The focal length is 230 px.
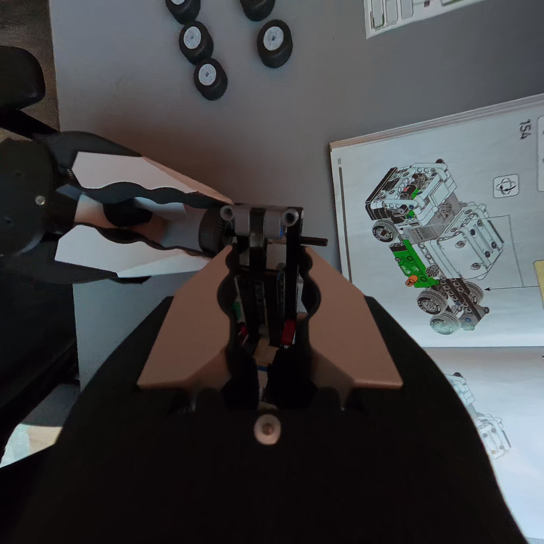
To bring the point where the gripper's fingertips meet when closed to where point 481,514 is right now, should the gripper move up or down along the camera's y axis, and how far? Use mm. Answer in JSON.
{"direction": "down", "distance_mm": 59}

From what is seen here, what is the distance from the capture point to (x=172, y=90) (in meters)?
0.238

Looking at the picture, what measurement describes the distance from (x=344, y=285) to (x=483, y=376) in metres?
0.187

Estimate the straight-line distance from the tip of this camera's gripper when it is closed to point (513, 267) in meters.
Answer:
0.191

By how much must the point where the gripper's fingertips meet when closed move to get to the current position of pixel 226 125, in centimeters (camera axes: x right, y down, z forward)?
(-4.5, -13.2, 7.8)

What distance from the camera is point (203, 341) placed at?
74mm

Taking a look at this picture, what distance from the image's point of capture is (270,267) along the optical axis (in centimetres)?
22.6

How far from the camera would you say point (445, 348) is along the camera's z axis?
0.656 ft

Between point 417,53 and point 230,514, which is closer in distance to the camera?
point 230,514

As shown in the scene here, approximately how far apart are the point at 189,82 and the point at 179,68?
0.018 metres

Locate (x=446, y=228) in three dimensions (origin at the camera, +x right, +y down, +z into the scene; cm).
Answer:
(14.7, -3.7, 19.2)

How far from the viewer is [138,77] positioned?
0.244 m

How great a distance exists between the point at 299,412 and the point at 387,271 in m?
0.180

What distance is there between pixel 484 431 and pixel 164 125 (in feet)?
1.389

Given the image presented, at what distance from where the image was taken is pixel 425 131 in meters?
0.188

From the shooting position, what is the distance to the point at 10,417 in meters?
0.298

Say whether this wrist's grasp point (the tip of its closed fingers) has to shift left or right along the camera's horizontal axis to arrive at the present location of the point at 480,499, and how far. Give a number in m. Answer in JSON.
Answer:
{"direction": "right", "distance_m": 0.040}

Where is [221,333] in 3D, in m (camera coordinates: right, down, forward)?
(-0.017, 0.021, 0.077)

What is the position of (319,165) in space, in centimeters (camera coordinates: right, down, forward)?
(4.5, -10.0, 21.4)

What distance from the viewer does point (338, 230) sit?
0.213m

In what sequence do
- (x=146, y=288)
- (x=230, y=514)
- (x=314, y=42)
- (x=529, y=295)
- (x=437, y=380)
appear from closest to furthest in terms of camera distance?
(x=230, y=514), (x=437, y=380), (x=529, y=295), (x=314, y=42), (x=146, y=288)

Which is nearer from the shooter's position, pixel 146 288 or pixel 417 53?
pixel 417 53

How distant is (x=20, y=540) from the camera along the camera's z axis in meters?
0.039

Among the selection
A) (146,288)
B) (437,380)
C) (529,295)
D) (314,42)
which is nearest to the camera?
(437,380)

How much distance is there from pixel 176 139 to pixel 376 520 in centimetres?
30.1

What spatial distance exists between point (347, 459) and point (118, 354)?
0.068 m

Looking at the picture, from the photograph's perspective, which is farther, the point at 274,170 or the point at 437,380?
the point at 274,170
